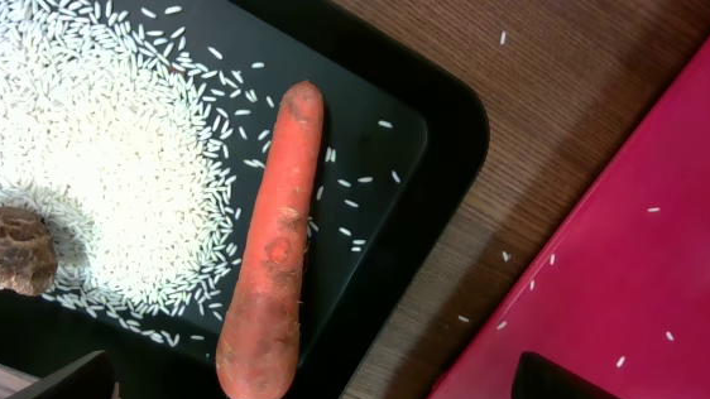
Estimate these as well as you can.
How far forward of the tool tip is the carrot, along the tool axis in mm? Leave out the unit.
90
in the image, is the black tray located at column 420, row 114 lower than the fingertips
no
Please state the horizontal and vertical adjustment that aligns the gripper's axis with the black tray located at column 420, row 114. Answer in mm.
right by 48, up by 36
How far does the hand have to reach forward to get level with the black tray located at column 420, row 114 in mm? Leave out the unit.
126
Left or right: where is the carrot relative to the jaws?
left
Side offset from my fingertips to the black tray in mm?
right by 48
